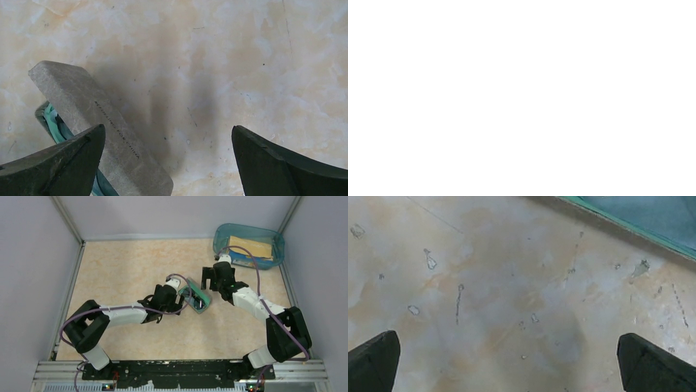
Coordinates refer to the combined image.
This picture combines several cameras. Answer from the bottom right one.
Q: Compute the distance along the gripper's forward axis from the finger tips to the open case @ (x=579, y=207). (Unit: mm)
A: 55
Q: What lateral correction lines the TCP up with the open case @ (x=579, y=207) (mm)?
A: right: 31
